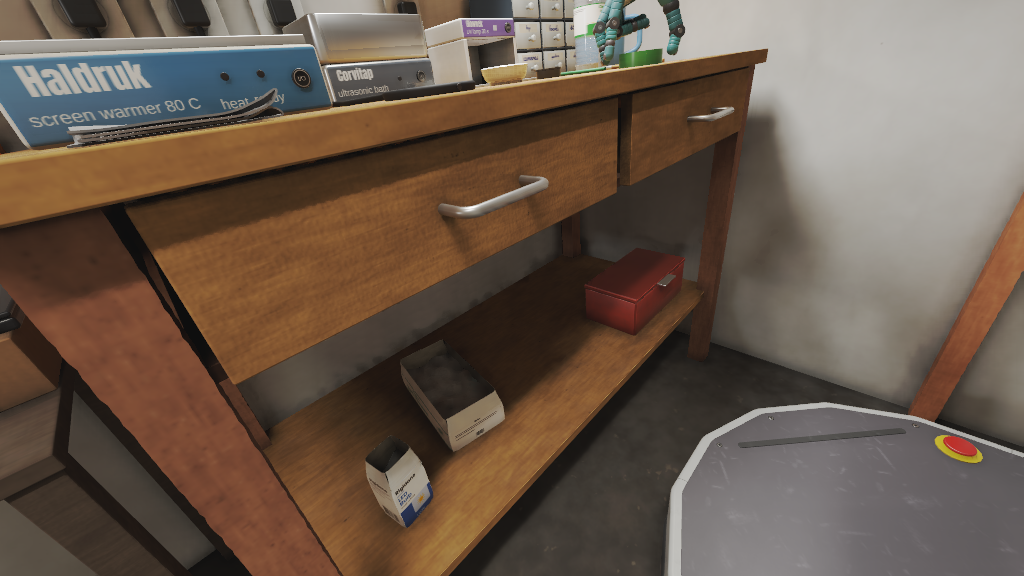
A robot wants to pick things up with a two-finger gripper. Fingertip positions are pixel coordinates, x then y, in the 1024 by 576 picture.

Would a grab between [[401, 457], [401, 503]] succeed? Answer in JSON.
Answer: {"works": true}

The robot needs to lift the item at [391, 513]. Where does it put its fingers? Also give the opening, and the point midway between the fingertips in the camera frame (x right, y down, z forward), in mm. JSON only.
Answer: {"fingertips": [[366, 488], [426, 461]], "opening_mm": 86, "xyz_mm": [-165, 268, 545]}

